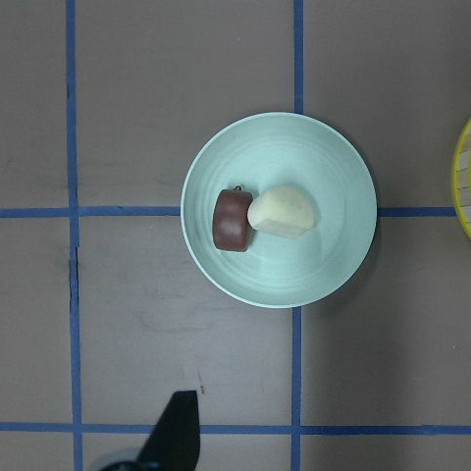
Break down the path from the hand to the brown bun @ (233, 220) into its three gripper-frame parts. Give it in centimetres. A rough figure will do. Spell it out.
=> Left: eight centimetres, up: four centimetres and forward: twenty-nine centimetres.
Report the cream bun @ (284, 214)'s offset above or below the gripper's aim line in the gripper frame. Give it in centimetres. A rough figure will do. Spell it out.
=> Up: five centimetres.
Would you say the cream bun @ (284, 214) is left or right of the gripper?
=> Left.
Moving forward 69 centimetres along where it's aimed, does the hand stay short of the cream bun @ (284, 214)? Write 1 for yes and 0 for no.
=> 0
